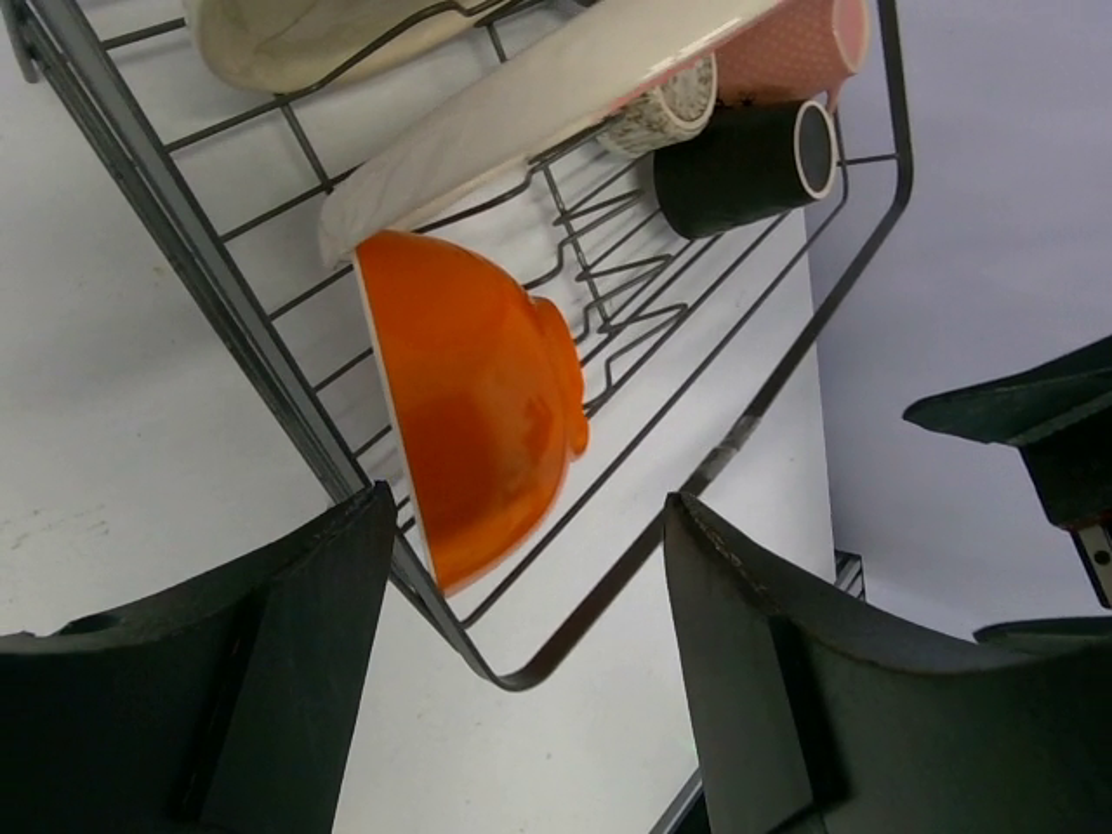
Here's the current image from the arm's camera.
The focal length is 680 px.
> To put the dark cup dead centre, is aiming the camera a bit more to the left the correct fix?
no
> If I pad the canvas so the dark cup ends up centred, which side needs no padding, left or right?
left
